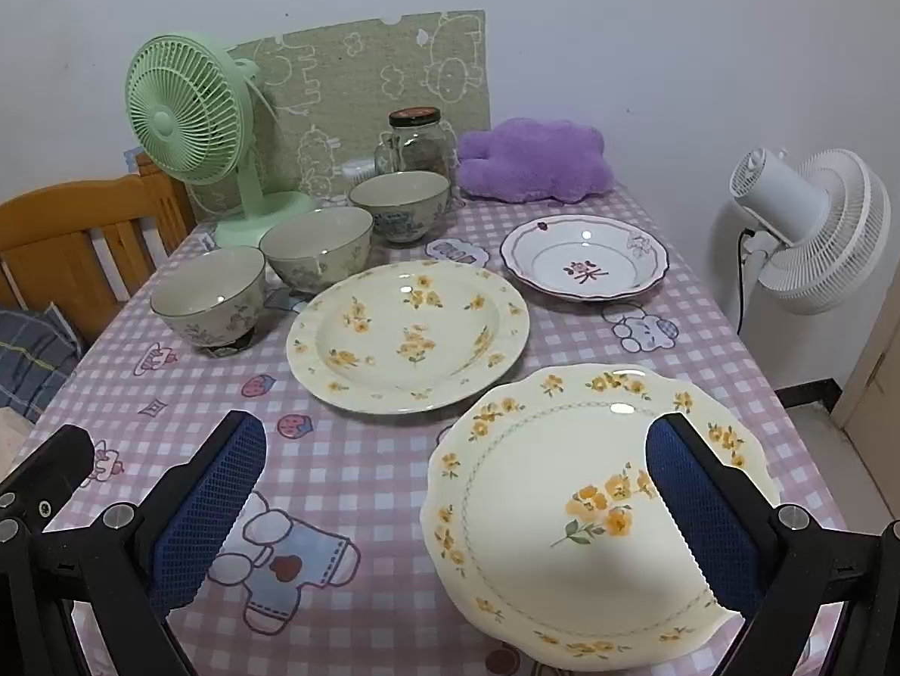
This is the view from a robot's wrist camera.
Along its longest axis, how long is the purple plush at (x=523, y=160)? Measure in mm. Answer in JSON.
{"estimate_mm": 214}
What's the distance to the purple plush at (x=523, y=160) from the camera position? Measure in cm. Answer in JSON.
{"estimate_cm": 64.1}
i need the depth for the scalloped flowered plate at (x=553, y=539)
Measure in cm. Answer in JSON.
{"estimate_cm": 24.7}
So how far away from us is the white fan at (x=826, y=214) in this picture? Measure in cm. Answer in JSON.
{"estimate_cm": 54.0}
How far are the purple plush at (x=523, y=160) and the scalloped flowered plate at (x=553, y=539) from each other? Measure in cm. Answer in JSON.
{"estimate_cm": 51.5}
